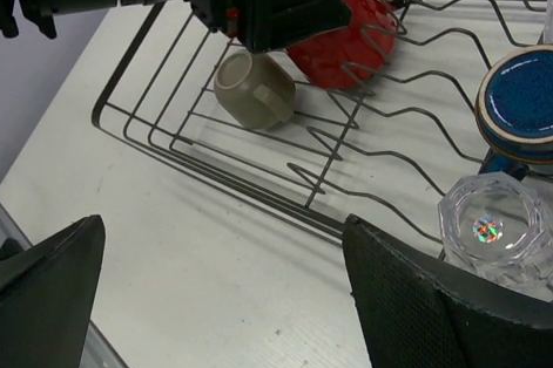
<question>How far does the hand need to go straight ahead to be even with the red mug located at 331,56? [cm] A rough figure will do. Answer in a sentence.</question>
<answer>Counting only the direction the gripper points, the red mug located at 331,56 is ahead of the jaw tips by 22 centimetres.</answer>
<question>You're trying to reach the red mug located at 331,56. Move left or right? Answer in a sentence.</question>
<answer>With the gripper as reference, the red mug located at 331,56 sits to the right.</answer>
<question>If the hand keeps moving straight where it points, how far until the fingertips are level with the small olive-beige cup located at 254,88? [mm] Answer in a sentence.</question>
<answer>For the fingertips to be even with the small olive-beige cup located at 254,88, the arm must advance 216 millimetres.</answer>
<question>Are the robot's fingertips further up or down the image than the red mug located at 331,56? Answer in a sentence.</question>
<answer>In the image, the robot's fingertips appear further down.</answer>
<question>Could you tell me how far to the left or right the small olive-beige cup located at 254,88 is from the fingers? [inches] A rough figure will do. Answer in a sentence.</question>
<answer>The off-center distance of the small olive-beige cup located at 254,88 from the gripper centerline is 1 inch to the right.</answer>
